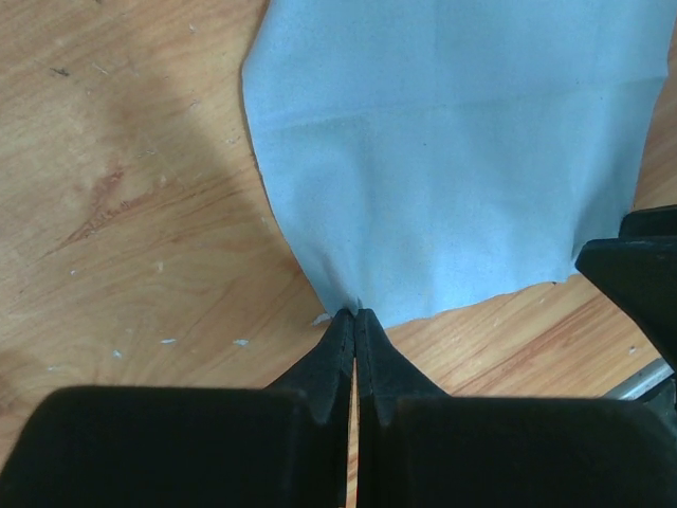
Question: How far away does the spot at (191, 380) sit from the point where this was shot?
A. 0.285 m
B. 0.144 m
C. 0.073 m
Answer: B

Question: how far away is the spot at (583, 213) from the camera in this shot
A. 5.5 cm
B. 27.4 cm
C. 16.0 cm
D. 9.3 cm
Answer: C

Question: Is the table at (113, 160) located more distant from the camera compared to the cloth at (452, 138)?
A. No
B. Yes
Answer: A

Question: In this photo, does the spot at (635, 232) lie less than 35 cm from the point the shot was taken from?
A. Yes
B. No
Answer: A

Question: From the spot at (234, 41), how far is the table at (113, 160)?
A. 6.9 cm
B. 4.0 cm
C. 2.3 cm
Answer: B

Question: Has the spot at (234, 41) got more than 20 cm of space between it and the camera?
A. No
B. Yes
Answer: A

